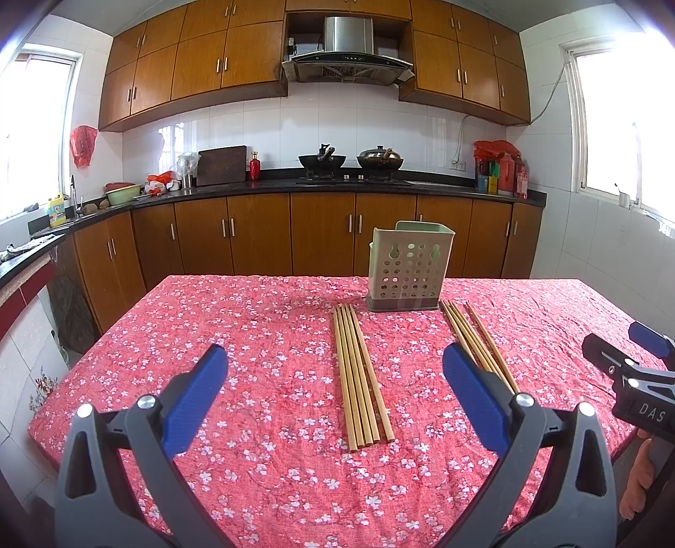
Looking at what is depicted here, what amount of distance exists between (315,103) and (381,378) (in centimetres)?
204.8

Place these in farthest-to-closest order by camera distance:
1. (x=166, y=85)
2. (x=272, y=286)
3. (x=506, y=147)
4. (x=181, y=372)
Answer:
(x=506, y=147) > (x=166, y=85) > (x=272, y=286) > (x=181, y=372)

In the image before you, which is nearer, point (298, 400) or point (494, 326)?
point (298, 400)

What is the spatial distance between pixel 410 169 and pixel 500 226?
0.86m

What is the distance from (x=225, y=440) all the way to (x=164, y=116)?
8.049 ft

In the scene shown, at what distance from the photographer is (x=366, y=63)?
1242 millimetres

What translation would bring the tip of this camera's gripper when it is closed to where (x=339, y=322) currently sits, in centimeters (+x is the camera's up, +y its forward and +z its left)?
(-3.9, 27.1, -0.5)

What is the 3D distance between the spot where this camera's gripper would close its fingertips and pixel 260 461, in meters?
0.16

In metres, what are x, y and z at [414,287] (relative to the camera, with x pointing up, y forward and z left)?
(-0.021, 0.429, -0.133)

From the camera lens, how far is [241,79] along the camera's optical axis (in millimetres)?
1268

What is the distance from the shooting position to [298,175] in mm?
1911

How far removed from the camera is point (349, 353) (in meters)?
0.33

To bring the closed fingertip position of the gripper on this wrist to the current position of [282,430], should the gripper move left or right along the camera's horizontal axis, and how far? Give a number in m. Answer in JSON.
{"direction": "left", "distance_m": 0.054}

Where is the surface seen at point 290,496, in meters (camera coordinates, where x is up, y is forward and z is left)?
(-0.183, 0.154, 0.038)

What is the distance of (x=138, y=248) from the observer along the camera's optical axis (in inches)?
57.12

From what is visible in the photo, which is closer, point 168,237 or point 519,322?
point 519,322

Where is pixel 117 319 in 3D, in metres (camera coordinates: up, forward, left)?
(-0.285, 1.203, 1.407)

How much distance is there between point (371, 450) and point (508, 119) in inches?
99.22

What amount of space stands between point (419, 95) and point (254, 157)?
1346 millimetres

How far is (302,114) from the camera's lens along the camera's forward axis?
1.73 meters

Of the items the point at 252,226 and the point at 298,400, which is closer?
the point at 298,400

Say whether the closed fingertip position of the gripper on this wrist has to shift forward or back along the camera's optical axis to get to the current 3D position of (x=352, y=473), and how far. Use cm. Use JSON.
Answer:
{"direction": "forward", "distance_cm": 4.8}

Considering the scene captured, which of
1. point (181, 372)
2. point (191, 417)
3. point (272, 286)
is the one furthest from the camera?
point (272, 286)

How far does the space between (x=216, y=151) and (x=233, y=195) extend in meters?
0.70

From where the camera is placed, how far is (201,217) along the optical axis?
55.90 inches

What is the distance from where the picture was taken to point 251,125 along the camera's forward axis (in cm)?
172.8

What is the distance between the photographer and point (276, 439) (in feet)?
0.69
